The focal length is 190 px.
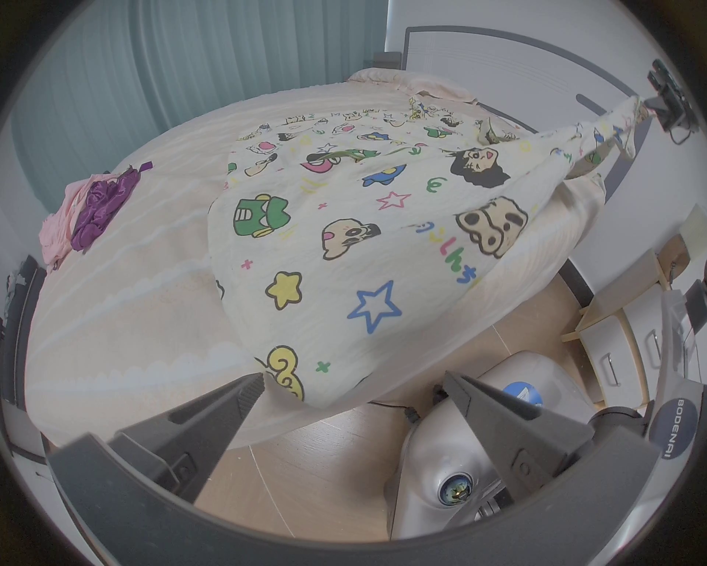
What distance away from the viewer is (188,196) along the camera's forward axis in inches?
7.09

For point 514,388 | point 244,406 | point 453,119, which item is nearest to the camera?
point 244,406

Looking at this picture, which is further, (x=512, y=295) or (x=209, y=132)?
(x=209, y=132)

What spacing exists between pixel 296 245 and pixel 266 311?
1.96 inches

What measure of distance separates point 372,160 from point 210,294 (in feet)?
0.634

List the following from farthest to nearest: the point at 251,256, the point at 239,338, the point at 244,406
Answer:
the point at 251,256 → the point at 239,338 → the point at 244,406

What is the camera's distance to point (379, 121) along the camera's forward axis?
29.0 cm

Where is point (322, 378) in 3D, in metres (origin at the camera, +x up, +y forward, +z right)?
(-0.053, 0.100, -0.017)

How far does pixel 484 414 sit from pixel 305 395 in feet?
0.291

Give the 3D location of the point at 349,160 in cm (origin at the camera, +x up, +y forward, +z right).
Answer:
(13.0, 18.2, -0.4)

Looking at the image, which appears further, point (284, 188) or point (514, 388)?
point (514, 388)

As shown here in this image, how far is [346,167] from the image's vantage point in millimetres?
174

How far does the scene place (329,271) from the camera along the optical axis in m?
0.120

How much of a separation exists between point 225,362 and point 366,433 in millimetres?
457

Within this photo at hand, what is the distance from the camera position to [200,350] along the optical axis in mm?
97

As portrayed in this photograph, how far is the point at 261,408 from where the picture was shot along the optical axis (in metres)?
0.104

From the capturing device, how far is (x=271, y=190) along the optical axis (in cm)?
15.5

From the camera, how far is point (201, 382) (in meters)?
0.091

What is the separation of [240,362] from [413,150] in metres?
0.261

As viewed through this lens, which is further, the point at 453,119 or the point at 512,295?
the point at 453,119

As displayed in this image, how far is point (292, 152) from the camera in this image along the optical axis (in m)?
0.210

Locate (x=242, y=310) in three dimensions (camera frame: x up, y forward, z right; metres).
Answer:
(-0.017, 0.108, -0.068)

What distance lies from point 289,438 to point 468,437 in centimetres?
42.0
